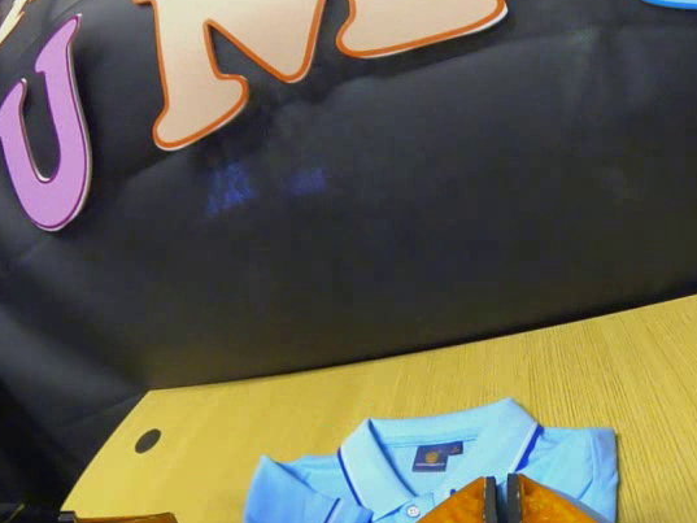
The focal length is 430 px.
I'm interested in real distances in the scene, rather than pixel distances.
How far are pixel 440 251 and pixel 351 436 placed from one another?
0.686ft

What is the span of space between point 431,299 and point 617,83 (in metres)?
0.292

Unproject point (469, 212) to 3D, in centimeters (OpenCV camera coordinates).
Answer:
(10.5, -5.1, 35.7)

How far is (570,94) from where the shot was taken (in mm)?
292

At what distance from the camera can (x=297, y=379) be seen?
48.5 centimetres

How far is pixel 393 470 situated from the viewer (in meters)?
0.296

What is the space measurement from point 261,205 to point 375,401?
24.4cm

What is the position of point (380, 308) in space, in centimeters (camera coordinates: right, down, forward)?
(3.3, 5.4, 42.3)

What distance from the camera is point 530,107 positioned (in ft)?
1.007

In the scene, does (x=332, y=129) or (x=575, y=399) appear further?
(x=332, y=129)

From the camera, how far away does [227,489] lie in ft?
1.109

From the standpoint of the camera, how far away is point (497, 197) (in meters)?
0.345

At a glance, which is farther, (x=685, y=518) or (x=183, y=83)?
(x=183, y=83)

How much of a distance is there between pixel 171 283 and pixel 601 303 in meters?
0.473

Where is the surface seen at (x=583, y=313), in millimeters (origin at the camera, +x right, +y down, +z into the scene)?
(234, 58, 366)

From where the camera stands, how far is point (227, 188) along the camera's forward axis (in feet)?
1.336

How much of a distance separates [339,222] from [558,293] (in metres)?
0.228

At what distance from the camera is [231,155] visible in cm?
39.1

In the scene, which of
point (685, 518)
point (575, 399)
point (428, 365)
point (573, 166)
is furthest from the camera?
point (428, 365)

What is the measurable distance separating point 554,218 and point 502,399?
0.618ft

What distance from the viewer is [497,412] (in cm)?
29.5

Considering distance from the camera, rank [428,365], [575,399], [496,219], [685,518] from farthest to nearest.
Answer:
[428,365] → [496,219] → [575,399] → [685,518]

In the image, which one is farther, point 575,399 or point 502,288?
point 502,288
